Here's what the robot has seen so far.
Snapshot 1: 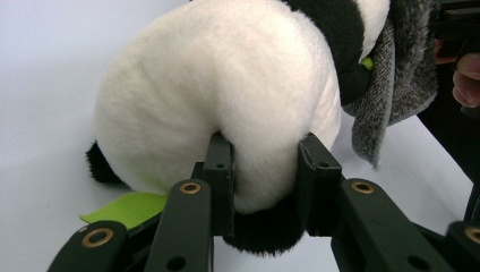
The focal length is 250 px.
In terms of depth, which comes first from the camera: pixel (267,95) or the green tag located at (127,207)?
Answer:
pixel (267,95)
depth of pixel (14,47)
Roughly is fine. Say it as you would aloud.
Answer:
sixteen centimetres
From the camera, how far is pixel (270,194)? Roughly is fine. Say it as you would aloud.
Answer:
nine centimetres
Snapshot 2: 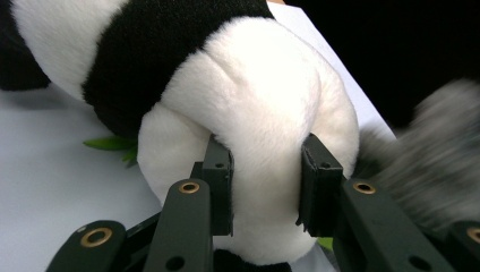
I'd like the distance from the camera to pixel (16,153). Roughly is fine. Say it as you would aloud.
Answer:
fourteen centimetres
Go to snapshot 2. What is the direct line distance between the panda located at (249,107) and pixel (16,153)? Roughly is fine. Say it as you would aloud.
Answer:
fourteen centimetres
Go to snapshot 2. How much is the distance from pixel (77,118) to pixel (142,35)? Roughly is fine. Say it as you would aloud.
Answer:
eleven centimetres
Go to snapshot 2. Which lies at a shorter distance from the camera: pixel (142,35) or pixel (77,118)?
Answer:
pixel (142,35)
